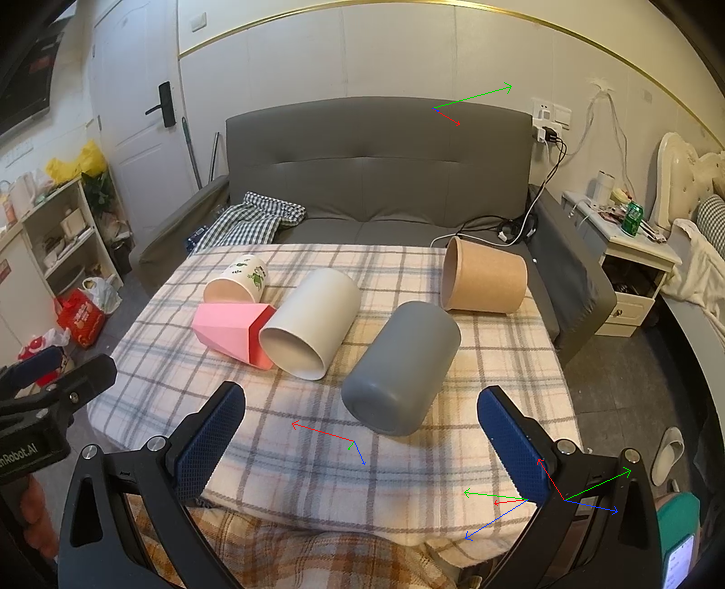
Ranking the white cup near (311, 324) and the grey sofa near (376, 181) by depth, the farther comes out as the grey sofa.
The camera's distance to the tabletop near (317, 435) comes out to 22.0 cm.
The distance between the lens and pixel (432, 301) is 34.3 cm.
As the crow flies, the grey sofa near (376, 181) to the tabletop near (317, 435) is 85.7 cm.
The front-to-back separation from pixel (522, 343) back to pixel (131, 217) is 108.3 cm.
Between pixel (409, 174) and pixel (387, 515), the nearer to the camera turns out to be pixel (387, 515).
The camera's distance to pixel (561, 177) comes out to 82.9 cm.
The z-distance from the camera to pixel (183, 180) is 114.1 cm.
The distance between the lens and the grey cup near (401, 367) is 19.6 cm.
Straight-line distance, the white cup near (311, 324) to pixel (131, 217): 202.2 cm.
